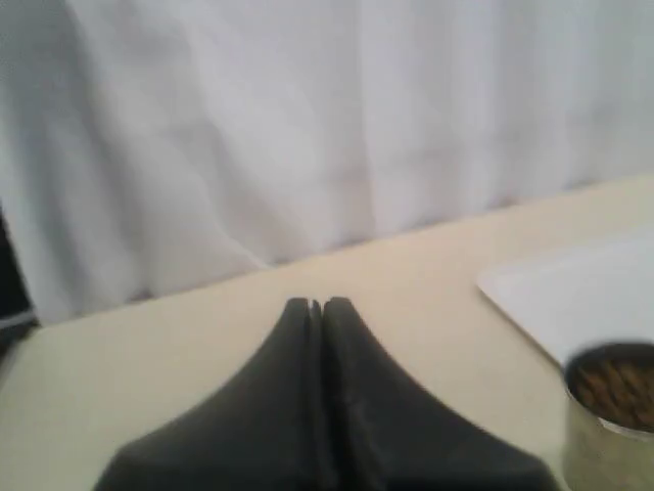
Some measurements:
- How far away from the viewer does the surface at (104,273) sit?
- 60.7 cm.
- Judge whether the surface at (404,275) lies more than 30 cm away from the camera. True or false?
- True.
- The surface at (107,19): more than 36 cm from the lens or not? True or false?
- True.
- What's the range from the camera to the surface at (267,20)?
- 54.4 cm.
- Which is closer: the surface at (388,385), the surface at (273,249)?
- The surface at (388,385).
